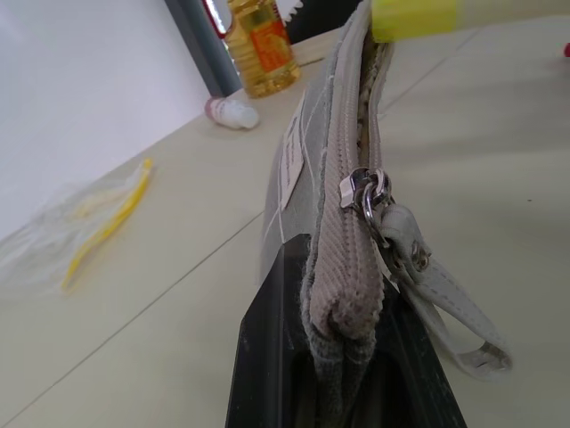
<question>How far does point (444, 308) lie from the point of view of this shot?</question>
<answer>about 3.1 in</answer>
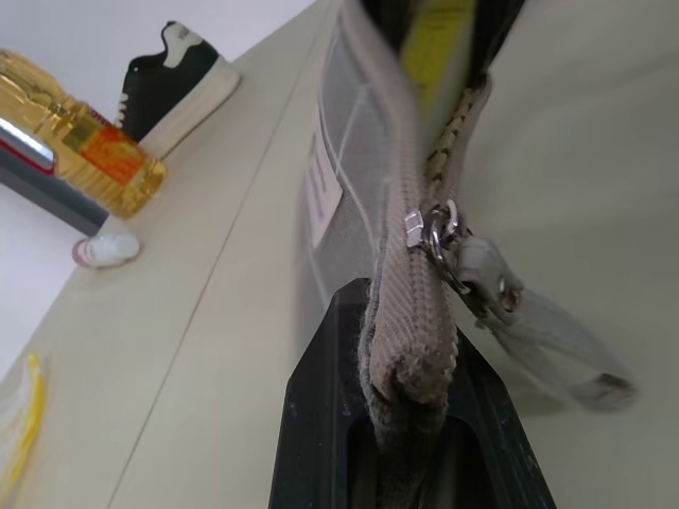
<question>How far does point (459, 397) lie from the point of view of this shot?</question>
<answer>about 2.4 in</answer>
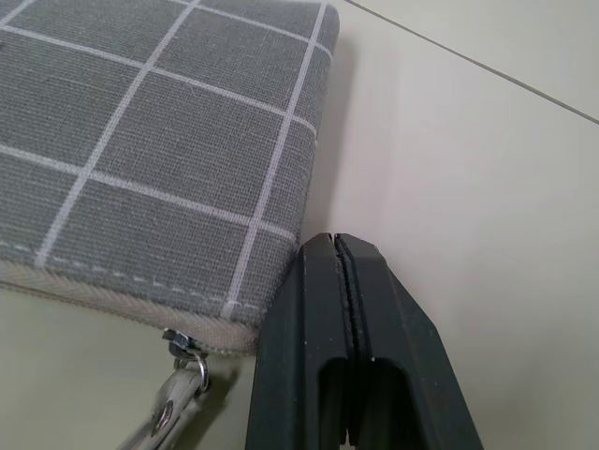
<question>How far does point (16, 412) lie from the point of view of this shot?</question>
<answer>about 3.0 in</answer>
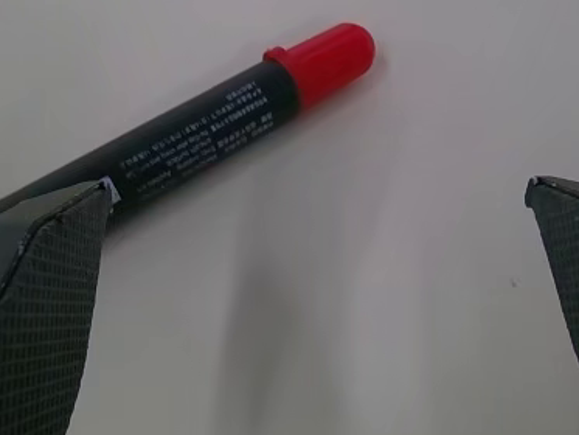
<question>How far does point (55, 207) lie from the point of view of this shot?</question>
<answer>about 3.1 in</answer>
